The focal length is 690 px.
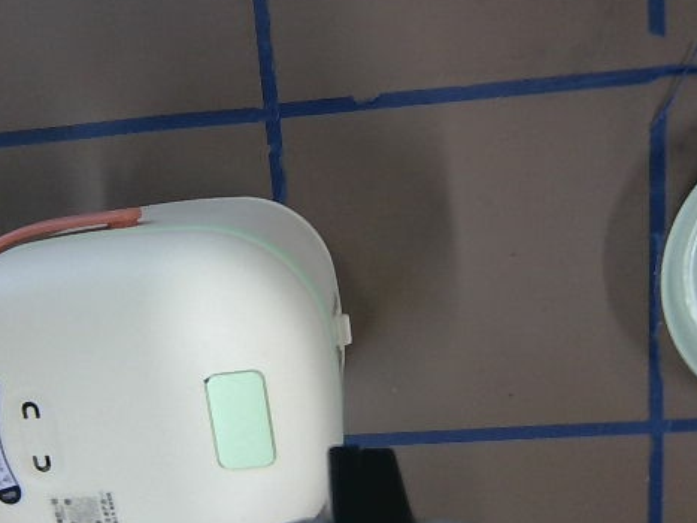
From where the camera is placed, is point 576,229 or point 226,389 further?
point 576,229

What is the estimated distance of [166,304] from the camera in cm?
29.1

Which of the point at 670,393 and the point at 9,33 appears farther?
the point at 670,393

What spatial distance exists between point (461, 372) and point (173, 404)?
243 millimetres

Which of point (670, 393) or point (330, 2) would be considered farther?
point (670, 393)

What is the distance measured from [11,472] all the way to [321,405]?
144 mm

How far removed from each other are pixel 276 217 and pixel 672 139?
257 millimetres

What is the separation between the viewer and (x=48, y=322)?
29.5 centimetres

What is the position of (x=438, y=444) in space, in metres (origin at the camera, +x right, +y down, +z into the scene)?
(0.063, 0.130, 0.499)

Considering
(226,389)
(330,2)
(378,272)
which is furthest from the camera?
(378,272)

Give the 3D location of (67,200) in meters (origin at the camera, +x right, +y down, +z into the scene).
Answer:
(-0.196, -0.042, 0.471)

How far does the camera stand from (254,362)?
0.296 metres

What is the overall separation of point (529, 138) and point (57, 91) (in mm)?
315

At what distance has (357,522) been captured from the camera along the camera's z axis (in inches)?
4.96

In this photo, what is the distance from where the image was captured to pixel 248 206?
39.4cm

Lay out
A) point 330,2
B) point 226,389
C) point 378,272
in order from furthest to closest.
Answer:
point 378,272, point 330,2, point 226,389

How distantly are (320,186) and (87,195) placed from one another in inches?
6.40

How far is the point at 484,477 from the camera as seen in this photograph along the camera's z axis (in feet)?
1.648

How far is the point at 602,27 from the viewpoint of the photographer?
43.0 centimetres

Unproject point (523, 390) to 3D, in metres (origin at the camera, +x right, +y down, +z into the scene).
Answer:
(0.120, 0.089, 0.486)

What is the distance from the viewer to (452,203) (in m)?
0.459

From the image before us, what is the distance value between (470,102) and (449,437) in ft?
0.762

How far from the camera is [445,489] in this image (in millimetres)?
506
